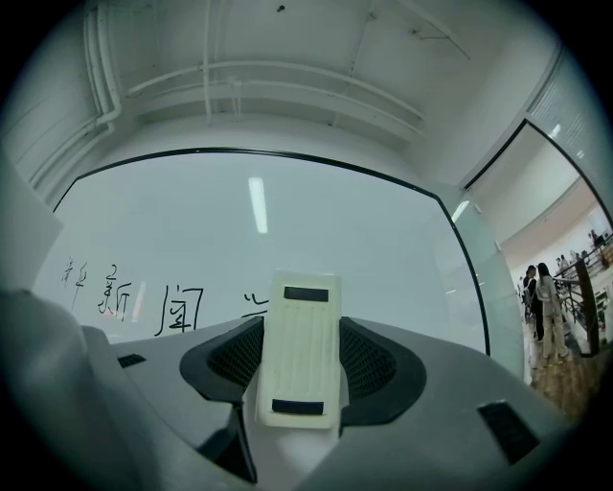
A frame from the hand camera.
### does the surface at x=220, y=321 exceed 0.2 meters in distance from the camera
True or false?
False.

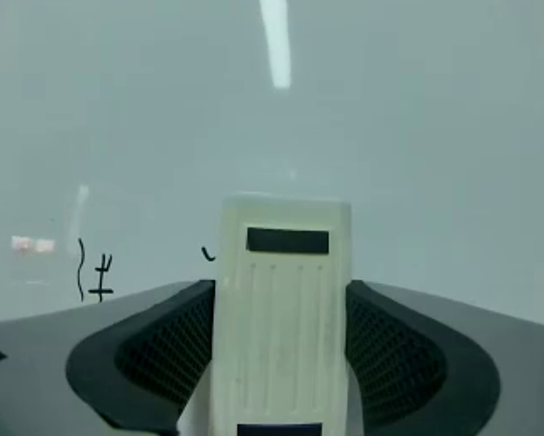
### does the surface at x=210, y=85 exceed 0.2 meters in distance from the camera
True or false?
False.

